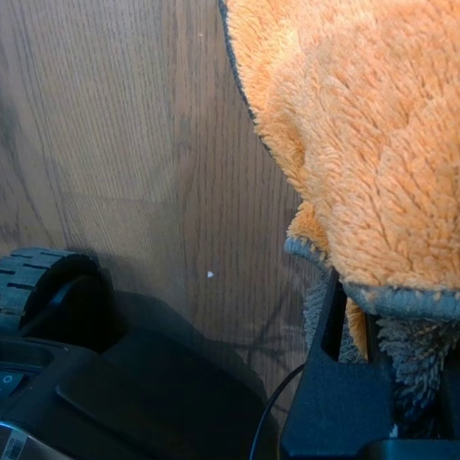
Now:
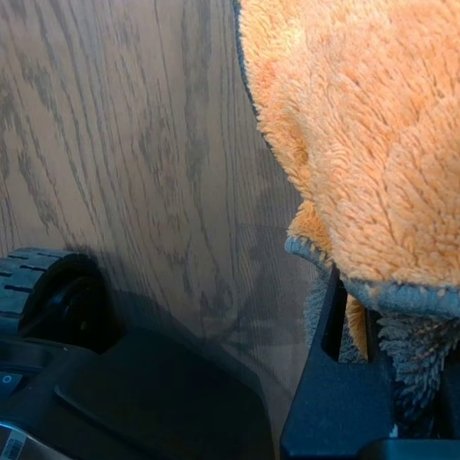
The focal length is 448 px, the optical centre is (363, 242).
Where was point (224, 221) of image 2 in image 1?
[47, 191]
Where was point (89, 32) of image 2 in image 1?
out of view
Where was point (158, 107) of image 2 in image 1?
out of view
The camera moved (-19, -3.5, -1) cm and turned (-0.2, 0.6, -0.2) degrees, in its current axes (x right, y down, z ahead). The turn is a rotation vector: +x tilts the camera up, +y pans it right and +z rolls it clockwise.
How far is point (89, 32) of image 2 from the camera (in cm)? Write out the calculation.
Same point in image 1: out of view, so can't triangulate
Depth ≈ 39.7 cm
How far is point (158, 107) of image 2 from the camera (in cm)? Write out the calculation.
Same point in image 1: out of view, so can't triangulate
Depth ≈ 42.2 cm
